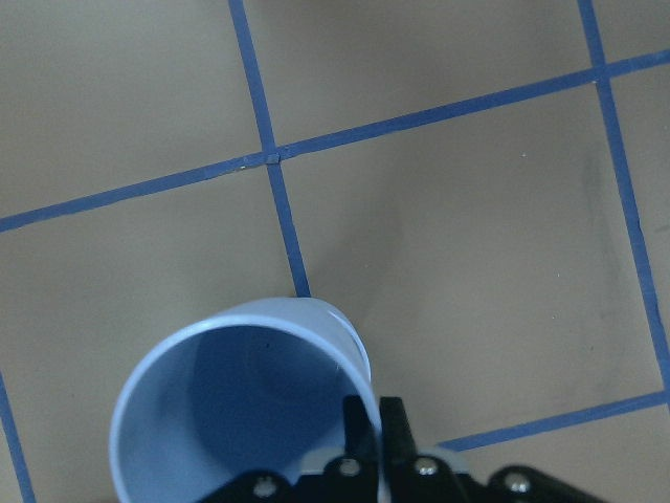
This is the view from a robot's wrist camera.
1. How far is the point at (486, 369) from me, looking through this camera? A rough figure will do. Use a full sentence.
Seen from the camera, the point at (486, 369) lies at a depth of 352 millimeters.
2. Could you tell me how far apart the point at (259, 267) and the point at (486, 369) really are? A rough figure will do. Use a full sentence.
Between the point at (259, 267) and the point at (486, 369), the distance is 180 millimeters.
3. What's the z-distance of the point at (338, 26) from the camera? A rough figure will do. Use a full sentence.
Looking through the camera, the point at (338, 26) is about 346 millimeters away.
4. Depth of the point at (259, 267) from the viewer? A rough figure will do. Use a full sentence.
Measured from the camera, the point at (259, 267) is 353 millimeters away.
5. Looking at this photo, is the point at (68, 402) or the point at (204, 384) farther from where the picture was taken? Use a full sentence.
Between the point at (204, 384) and the point at (68, 402), the one that lies farther from the camera is the point at (68, 402).
